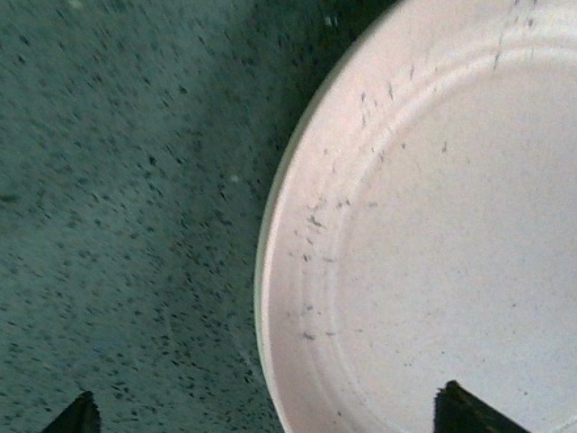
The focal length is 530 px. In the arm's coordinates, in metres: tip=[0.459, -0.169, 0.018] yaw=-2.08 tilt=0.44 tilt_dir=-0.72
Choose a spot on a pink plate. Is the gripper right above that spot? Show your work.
Pink plate: pixel (477, 235)
Where the gripper would land: (209, 324)
Error right in the picture ≈ 0.103 m
Error up in the picture ≈ 0.037 m
Picture right, in the arm's axes = (cos(yaw), sin(yaw)) = (cos(-2.08), sin(-2.08)) = (-0.487, -0.873)
Picture up, in the arm's axes = (-sin(yaw), cos(yaw)) = (0.873, -0.487)
Move = error right × picture right + error up × picture up = 0.103 × (-0.487, -0.873) + 0.037 × (0.873, -0.487) = (-0.018, -0.108) m
Target = tip + move = (0.459, -0.169) + (-0.018, -0.108) = (0.441, -0.277) m
Length of the move = √((-0.018)² + (-0.108)²) = 0.109 m
Lined up (within 0.02 m)? 0.109 ≥ 0.02, so no
